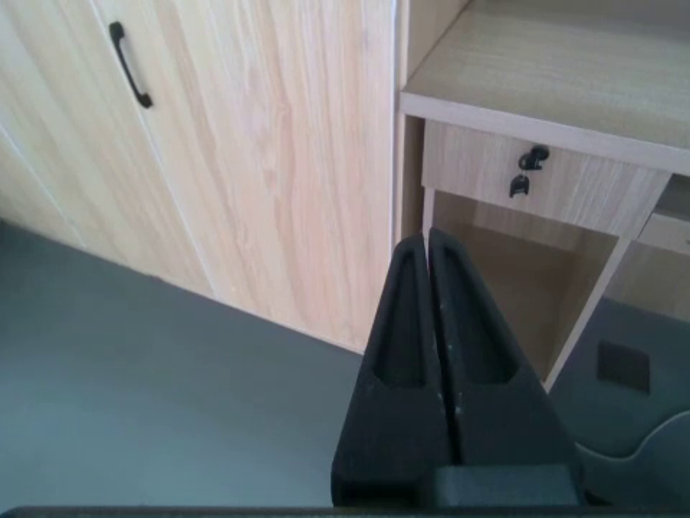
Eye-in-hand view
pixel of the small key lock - (x=526, y=163)
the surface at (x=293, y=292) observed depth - 0.947 m
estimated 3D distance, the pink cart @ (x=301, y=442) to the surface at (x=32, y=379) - not found
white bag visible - no
